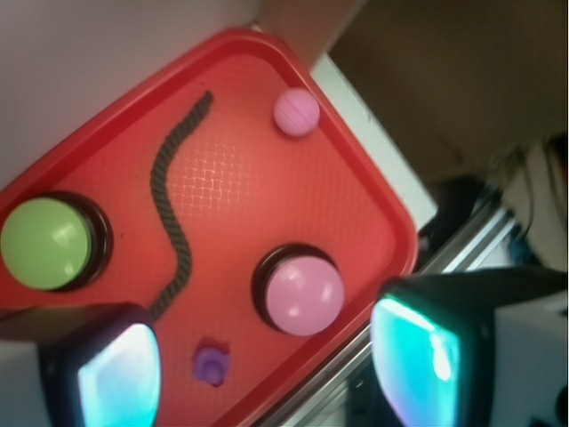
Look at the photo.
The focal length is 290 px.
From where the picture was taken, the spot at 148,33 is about 201 mm away.
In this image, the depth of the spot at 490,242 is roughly 301 mm.
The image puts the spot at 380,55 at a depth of 287 mm.
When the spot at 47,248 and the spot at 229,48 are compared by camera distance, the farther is the spot at 229,48.
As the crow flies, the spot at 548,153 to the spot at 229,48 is 338 mm.
